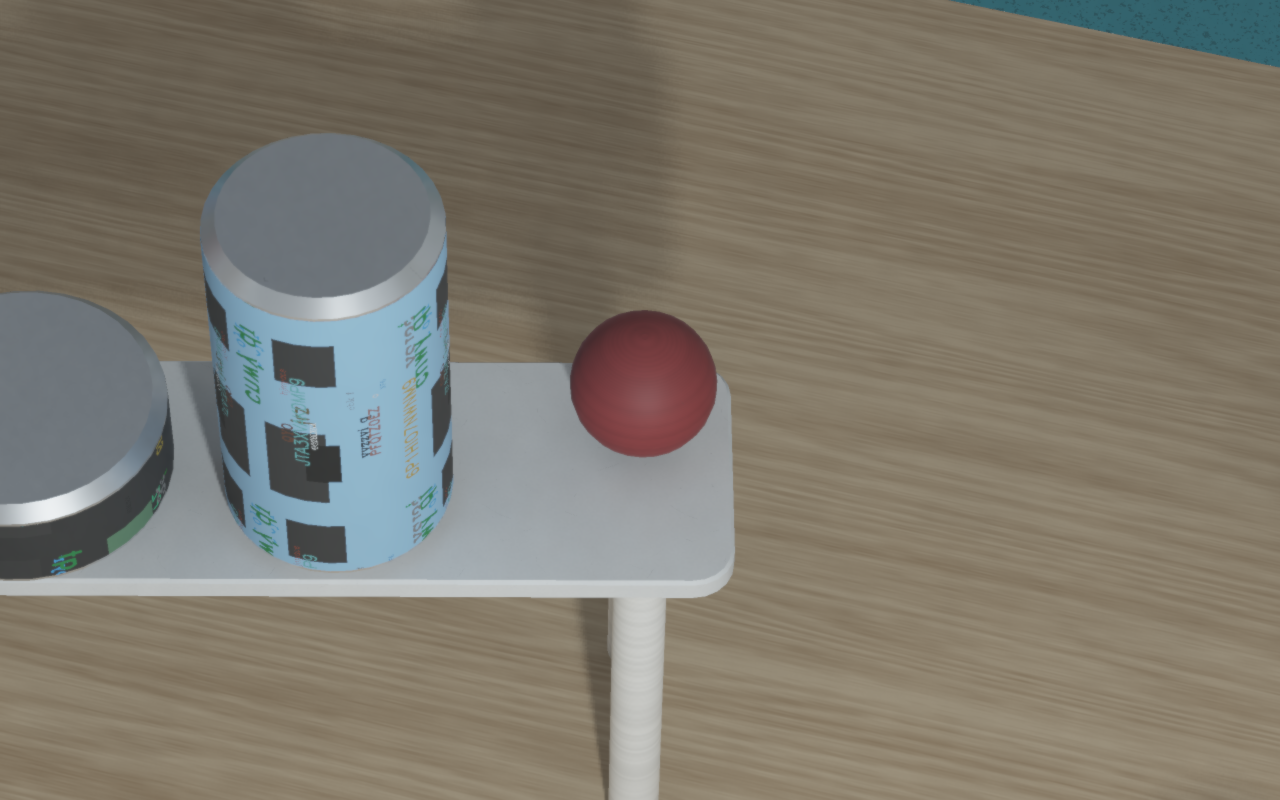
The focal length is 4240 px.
Identify whichever of the ball at (643, 383) and the spot at pixel (987, 193) lies farther from the camera.
(a) the ball at (643, 383) (b) the spot at pixel (987, 193)

b

Identify whichever of the can at (330, 349) and the spot at pixel (243, 776) lies farther from the camera.
(a) the spot at pixel (243, 776) (b) the can at (330, 349)

a

Identify whichever of the spot at pixel (284, 35) and the spot at pixel (301, 177) lies farther from the camera.
(a) the spot at pixel (284, 35) (b) the spot at pixel (301, 177)

a

Identify whichever of the spot at pixel (1000, 2) and the spot at pixel (22, 791) lies farther from the camera.
(a) the spot at pixel (1000, 2) (b) the spot at pixel (22, 791)

a

Checking: how far is the spot at pixel (1010, 177) from my camera right now?
(a) 1.00 meters (b) 1.49 meters (c) 3.30 meters (d) 2.22 meters

b

